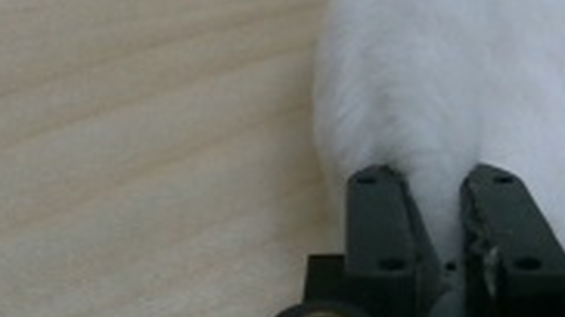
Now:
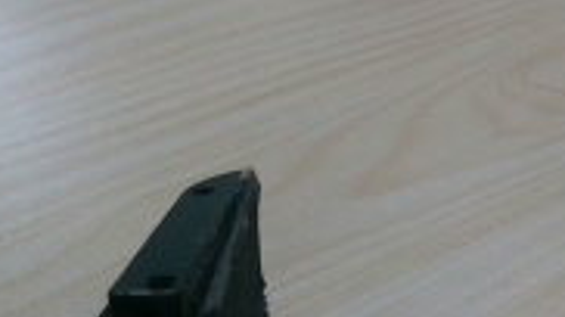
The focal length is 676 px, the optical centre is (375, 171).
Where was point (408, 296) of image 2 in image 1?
out of view
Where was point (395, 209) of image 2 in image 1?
out of view
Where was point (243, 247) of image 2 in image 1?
on the gripper
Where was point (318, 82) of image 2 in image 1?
out of view
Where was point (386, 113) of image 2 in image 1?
out of view
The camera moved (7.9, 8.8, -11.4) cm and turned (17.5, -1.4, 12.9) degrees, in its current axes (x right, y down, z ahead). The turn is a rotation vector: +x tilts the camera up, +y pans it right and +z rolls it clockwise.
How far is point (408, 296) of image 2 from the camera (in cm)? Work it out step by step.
Match in image 1: out of view, so can't triangulate
Estimated depth ≈ 17.7 cm
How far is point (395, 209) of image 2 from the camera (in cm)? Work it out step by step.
Match in image 1: out of view, so can't triangulate
Estimated depth ≈ 19.7 cm
